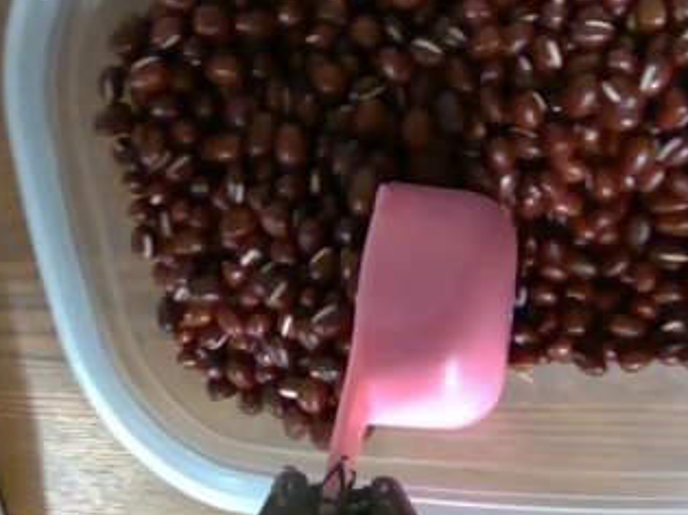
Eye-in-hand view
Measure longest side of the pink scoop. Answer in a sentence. Tip to tip, the pink scoop measures about 4.0 cm.
